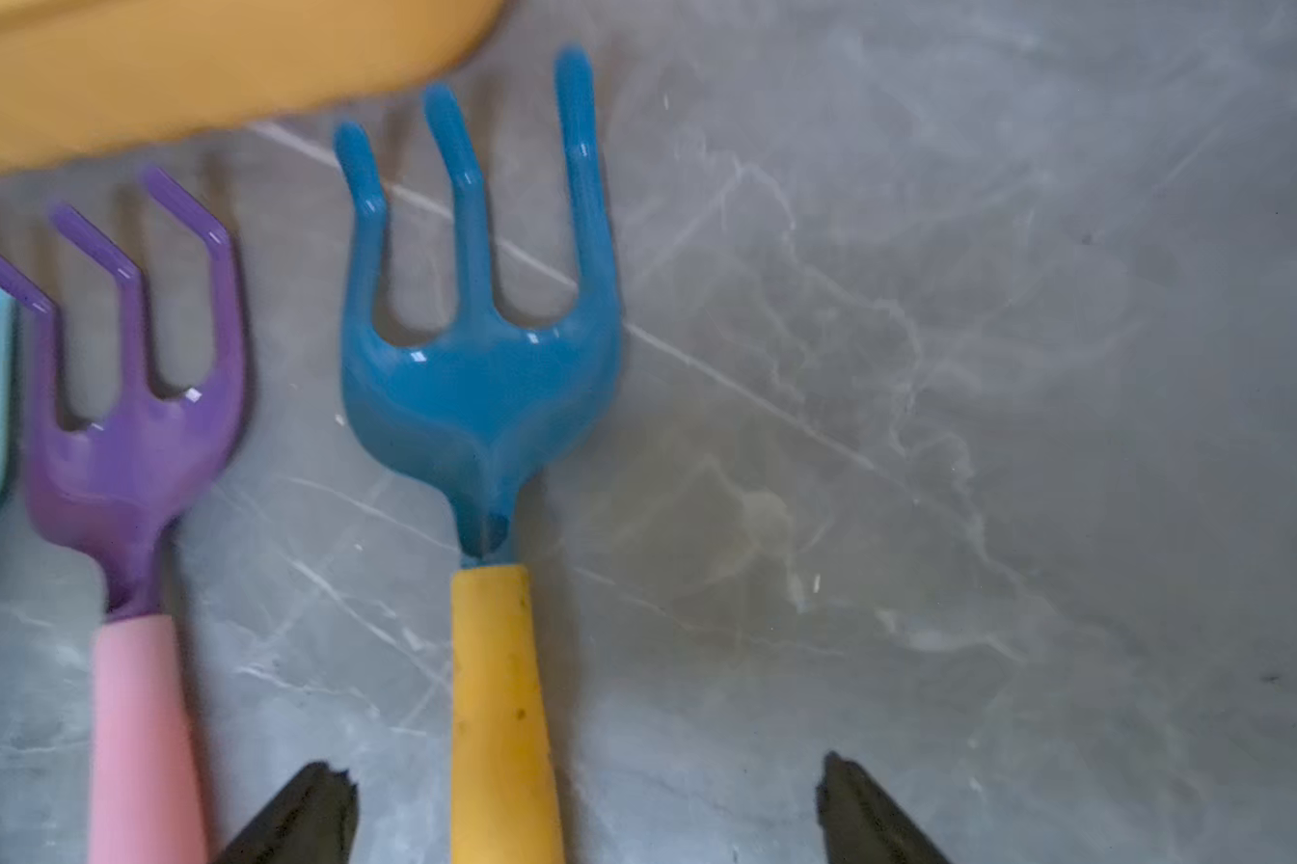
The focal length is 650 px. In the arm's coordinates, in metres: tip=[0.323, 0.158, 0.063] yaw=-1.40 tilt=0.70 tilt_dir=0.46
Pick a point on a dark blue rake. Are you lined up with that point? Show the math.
Dark blue rake: at (485, 385)
Where the gripper would land if lowered straight down: (629, 715)
Gap right in the image ≈ -0.034 m
Gap up in the image ≈ 0.073 m
Image right, in the arm's axes = (cos(yaw), sin(yaw)) = (cos(-1.40), sin(-1.40)) = (0.170, -0.985)
Image up, in the arm's axes = (-sin(yaw), cos(yaw)) = (0.985, 0.170)
Move = gap right × image right + gap up × image up = -0.034 × (0.170, -0.985) + 0.073 × (0.985, 0.170) = (0.066, 0.046) m
Goal = tip + move = (0.323, 0.158) + (0.066, 0.046) = (0.389, 0.204) m
Distance to move = √(0.066² + 0.046²) = 0.080 m
Lined up (within 0.02 m)? 0.080 ≥ 0.02, so no
